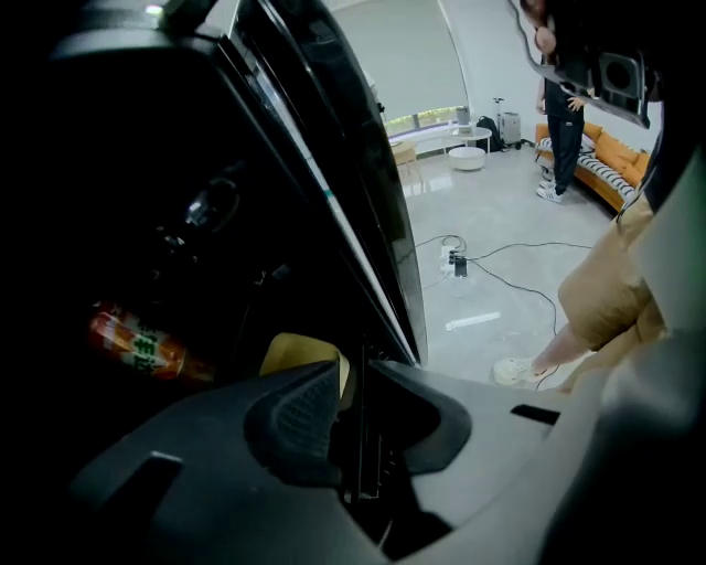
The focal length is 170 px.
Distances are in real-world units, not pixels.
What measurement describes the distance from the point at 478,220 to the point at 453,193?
58.2 centimetres

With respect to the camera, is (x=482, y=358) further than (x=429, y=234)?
No

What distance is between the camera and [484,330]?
847 millimetres

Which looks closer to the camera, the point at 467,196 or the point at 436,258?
the point at 436,258

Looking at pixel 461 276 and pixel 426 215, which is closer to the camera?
pixel 461 276

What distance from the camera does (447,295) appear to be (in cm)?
109.2

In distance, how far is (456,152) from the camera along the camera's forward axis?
1.916 metres

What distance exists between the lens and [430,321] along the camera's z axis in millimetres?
1039

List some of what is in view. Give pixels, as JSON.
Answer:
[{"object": "yellow sofa", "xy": [607, 171]}, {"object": "orange-red printed can", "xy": [138, 343]}, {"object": "pale yellow container", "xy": [307, 352]}]

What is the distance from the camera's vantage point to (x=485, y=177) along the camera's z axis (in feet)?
5.382

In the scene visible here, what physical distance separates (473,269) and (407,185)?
1701mm

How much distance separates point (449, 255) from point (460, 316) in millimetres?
540

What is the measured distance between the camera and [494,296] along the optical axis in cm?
92.4

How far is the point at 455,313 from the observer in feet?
3.263

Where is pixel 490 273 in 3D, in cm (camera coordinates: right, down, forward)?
(101.9, -3.7, 102.4)

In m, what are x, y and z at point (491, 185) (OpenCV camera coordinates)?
(1.682, -1.115, 1.511)

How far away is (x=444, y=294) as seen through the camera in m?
1.109

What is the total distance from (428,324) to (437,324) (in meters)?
0.058
